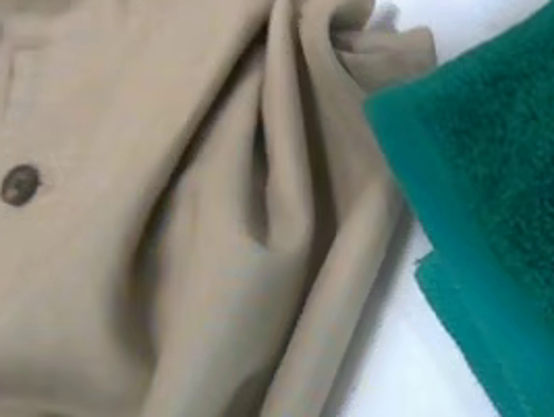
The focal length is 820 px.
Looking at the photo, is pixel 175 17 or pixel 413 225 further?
pixel 175 17

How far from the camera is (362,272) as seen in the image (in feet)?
0.718

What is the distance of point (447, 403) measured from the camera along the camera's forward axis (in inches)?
7.34

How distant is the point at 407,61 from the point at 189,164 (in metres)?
0.074

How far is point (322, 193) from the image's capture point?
23.5 centimetres

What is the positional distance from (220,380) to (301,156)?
67 millimetres

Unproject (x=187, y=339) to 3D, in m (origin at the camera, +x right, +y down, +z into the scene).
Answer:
(-0.022, 0.033, 0.218)

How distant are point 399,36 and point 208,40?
0.206 ft

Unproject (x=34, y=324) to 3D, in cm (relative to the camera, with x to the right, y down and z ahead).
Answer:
(-6.2, 3.0, 22.5)

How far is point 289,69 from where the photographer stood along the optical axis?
254 mm

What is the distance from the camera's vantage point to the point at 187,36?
28.2cm

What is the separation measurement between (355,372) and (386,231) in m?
0.038

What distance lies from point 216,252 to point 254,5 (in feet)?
0.307

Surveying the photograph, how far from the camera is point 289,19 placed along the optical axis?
0.261 meters

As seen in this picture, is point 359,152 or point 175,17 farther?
point 175,17

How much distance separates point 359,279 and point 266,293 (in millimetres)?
25

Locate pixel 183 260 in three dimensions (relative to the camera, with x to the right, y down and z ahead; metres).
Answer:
(-0.025, 0.014, 0.231)

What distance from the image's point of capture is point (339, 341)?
0.707 feet

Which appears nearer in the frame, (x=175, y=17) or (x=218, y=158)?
(x=218, y=158)

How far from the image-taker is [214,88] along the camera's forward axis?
0.259 meters

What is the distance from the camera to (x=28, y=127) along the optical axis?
325 millimetres
